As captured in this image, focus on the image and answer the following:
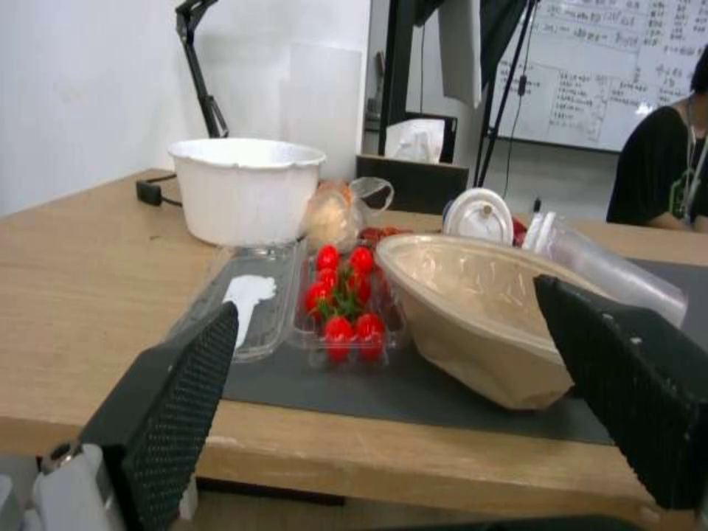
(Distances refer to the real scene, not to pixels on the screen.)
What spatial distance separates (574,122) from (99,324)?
292.4cm

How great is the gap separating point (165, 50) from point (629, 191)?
202.3 centimetres

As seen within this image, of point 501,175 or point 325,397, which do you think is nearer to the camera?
point 325,397

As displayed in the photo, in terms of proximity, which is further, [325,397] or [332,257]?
[332,257]

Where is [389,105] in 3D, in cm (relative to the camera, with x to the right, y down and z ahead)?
(8.8, -35.0, 99.0)

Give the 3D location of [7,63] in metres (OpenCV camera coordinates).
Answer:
(-0.780, -0.355, 0.783)

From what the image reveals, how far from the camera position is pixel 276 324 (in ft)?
1.010

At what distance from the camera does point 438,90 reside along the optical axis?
266.3 cm

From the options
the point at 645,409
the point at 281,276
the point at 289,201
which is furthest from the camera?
the point at 289,201

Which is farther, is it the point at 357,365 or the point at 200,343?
the point at 357,365

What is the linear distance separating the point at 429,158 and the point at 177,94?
57.6cm

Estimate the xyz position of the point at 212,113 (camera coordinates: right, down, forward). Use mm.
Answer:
(-277, -231, 682)

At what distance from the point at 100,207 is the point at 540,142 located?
2687 millimetres

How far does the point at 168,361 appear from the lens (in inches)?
3.29

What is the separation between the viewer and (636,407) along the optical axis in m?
0.078

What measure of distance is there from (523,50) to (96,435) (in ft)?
9.260

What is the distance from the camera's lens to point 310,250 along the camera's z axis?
0.489 metres

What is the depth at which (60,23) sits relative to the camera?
2.496 ft

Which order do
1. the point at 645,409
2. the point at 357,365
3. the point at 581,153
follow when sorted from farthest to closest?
1. the point at 581,153
2. the point at 357,365
3. the point at 645,409

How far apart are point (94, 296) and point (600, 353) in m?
0.416

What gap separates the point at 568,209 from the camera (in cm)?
292.8

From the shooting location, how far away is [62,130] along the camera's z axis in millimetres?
824

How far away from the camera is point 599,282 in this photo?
13.78 inches
